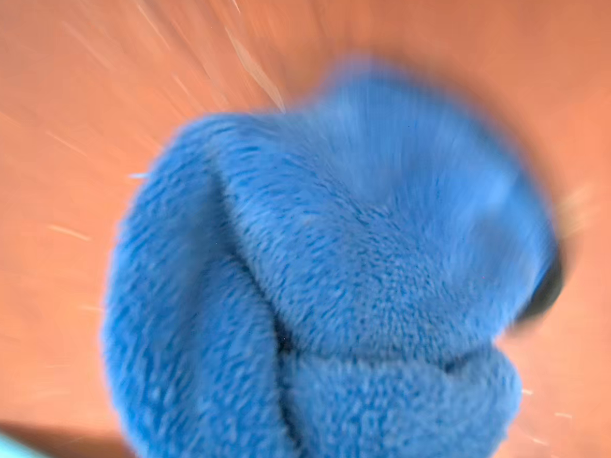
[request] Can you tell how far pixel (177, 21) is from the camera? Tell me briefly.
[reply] About 0.189 m from the camera.
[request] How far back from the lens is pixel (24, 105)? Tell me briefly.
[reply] It's 0.209 m away.
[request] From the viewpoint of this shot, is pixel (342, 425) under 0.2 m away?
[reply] Yes.
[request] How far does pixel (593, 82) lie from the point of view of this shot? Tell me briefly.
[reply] Its depth is about 0.153 m.
